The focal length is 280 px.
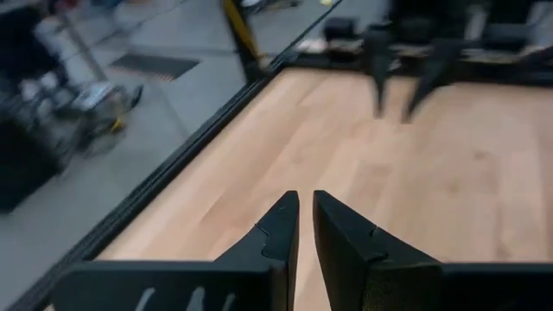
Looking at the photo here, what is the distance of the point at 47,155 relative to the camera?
2.03 metres

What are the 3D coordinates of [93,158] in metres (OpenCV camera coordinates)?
(-1.462, 0.001, 2.190)

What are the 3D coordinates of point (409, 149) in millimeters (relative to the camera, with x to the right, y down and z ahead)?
(215, -16, 461)

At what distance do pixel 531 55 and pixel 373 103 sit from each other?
293 mm

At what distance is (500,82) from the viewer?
1.770 ft

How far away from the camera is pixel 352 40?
0.29 metres

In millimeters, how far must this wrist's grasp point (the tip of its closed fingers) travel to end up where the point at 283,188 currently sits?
341

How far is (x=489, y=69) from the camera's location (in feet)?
1.80

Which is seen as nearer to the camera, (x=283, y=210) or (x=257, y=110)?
(x=283, y=210)

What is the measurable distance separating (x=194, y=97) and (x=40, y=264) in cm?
168.7

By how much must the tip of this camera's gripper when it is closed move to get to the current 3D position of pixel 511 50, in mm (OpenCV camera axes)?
(193, -113, 132)

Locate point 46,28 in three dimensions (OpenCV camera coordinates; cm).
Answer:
(-208.5, -116.1, 248.1)

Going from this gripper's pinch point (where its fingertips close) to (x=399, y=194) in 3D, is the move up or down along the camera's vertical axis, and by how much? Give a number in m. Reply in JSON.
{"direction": "down", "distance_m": 0.033}

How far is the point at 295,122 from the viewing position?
57.3cm

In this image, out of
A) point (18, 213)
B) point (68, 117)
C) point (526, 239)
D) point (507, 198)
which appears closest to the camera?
point (526, 239)

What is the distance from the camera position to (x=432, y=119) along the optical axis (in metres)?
0.50

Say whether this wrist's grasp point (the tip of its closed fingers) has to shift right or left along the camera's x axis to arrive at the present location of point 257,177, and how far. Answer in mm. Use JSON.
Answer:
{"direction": "left", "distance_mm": 47}

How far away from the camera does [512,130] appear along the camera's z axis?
44.7cm

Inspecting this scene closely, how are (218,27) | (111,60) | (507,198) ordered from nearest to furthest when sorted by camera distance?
(507,198), (111,60), (218,27)

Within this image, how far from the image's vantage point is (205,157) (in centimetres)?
54.3

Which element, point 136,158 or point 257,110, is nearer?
point 257,110

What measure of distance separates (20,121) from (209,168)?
2.11 meters

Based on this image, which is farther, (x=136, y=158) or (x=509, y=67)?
(x=136, y=158)

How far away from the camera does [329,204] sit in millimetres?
91

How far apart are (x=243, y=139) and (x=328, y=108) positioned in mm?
190

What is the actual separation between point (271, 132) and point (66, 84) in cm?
292.3

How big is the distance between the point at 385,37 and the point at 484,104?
1.215 feet
